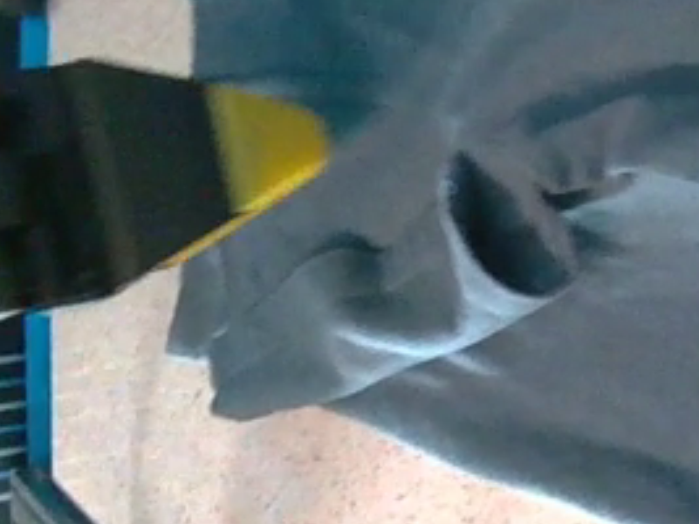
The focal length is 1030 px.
which nearer point (x=365, y=260) vs point (x=179, y=213):
point (x=179, y=213)
which nearer point (x=391, y=383) vs point (x=574, y=433):
point (x=574, y=433)
which nearer point (x=247, y=509) vs point (x=147, y=328):
point (x=247, y=509)
point (x=43, y=35) ↔ point (x=391, y=383) distance (centimeters):
38.7
point (x=43, y=35) depth from viewpoint (centimeters):
67.4
